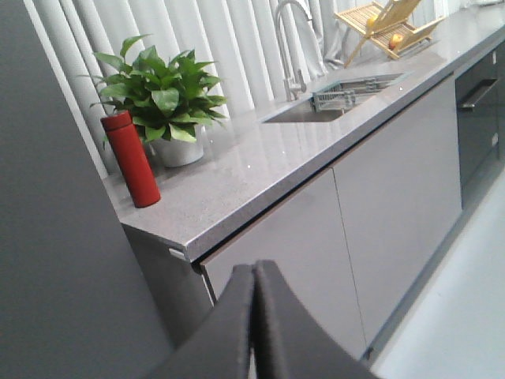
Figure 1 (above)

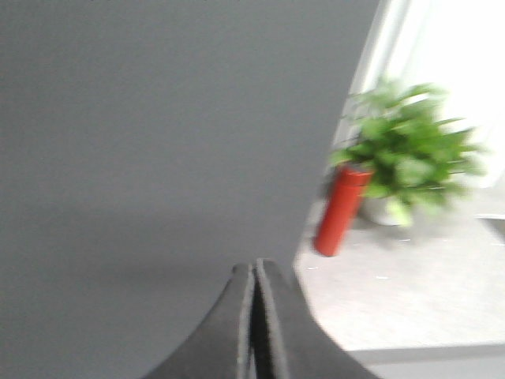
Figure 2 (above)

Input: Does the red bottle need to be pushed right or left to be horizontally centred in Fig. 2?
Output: Left.
